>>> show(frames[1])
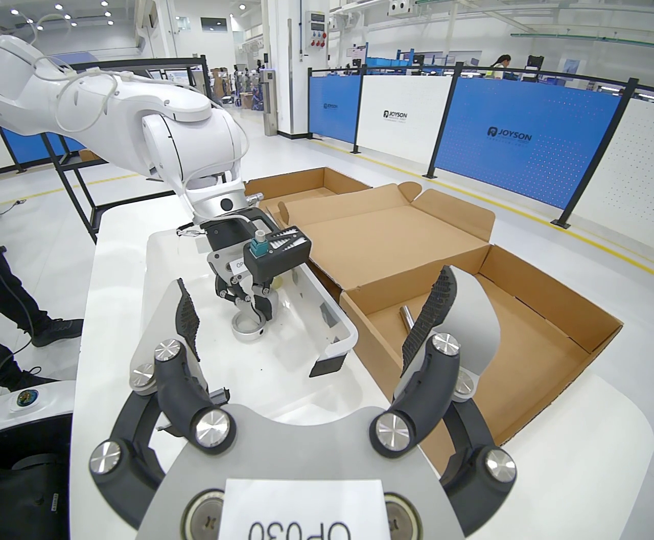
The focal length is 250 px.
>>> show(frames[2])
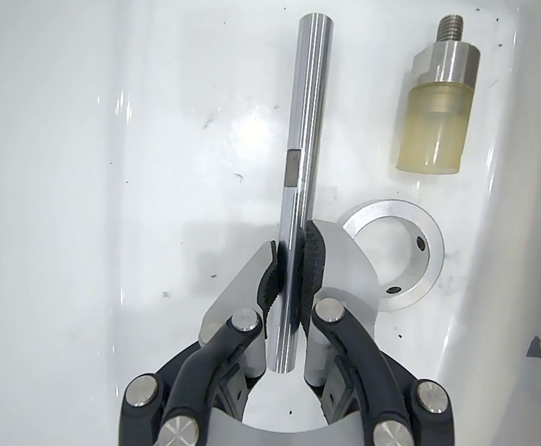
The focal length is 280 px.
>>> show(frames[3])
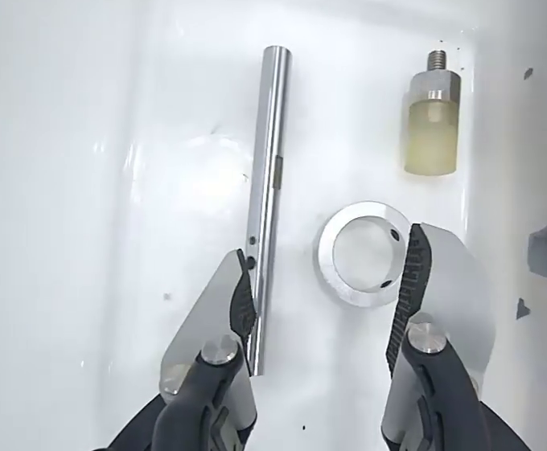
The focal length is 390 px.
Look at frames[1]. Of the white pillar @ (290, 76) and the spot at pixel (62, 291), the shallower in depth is the spot at pixel (62, 291).
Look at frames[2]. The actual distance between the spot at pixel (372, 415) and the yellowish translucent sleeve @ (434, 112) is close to 0.3 feet.
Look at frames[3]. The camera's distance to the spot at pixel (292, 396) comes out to 0.6 feet.
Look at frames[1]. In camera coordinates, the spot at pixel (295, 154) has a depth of 11.6 feet.
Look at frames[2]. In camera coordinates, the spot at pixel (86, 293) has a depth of 0.4 feet.
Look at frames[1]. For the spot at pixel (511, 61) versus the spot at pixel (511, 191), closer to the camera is the spot at pixel (511, 191).
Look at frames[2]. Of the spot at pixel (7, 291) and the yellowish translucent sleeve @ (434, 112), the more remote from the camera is the spot at pixel (7, 291).
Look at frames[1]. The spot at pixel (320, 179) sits 2.6 feet from the camera.
